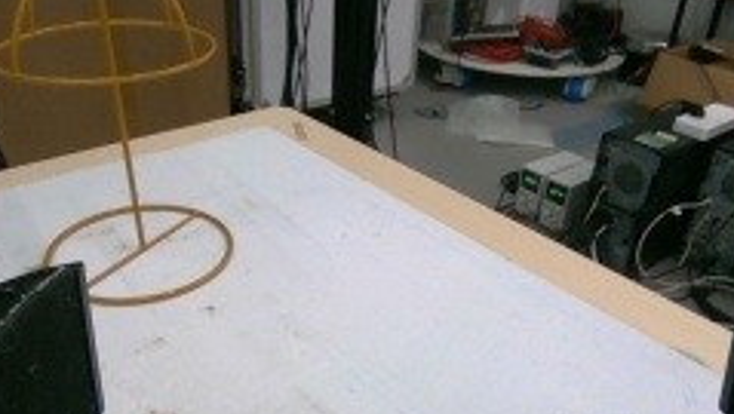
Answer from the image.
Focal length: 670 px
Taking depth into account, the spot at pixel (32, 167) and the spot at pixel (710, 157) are 1614 millimeters apart.
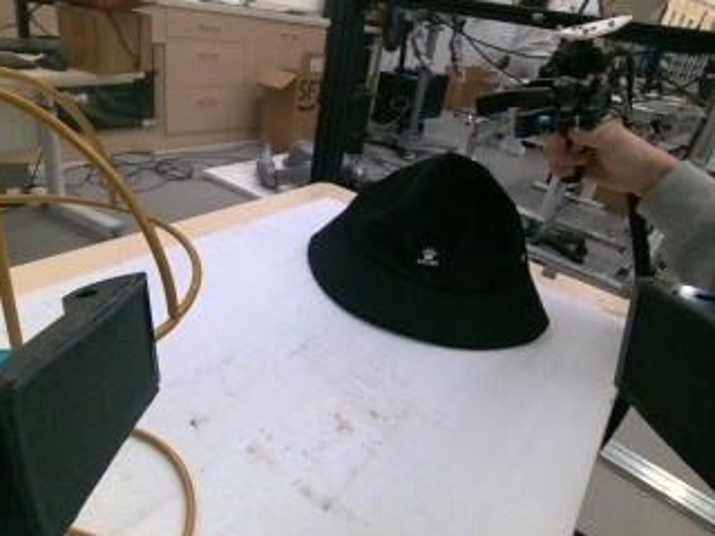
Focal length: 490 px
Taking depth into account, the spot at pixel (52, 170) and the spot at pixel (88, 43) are 613 millimeters apart.
